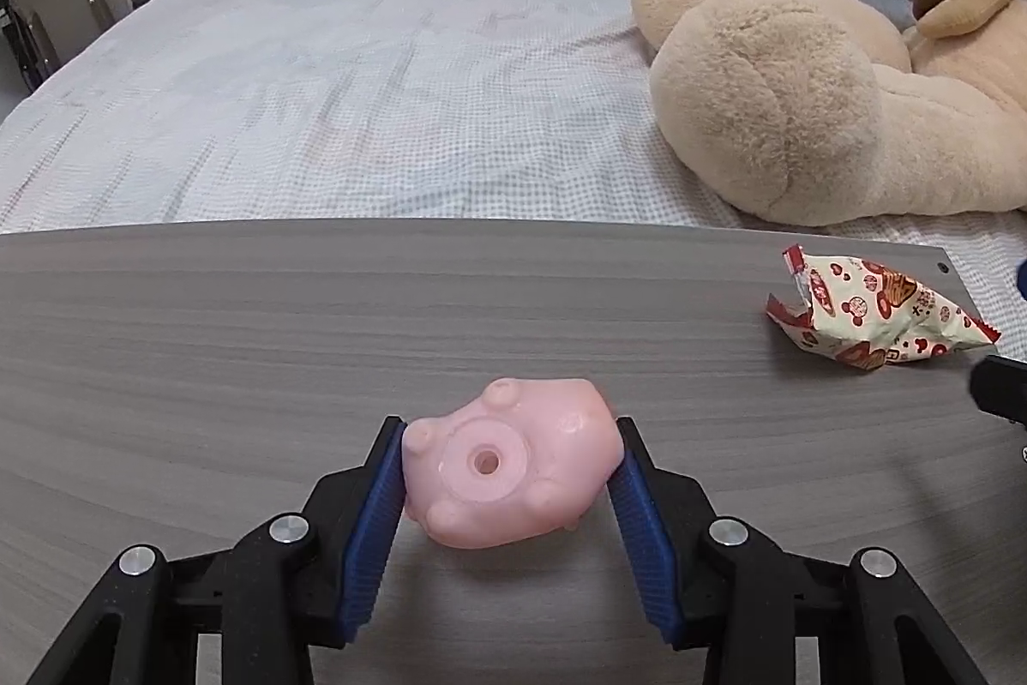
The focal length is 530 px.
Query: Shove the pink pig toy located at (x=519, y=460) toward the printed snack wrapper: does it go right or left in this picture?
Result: Right
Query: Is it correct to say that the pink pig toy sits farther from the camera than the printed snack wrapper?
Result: No
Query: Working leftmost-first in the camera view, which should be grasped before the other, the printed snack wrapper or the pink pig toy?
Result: The pink pig toy
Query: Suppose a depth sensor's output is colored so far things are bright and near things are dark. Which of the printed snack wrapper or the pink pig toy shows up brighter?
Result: The printed snack wrapper
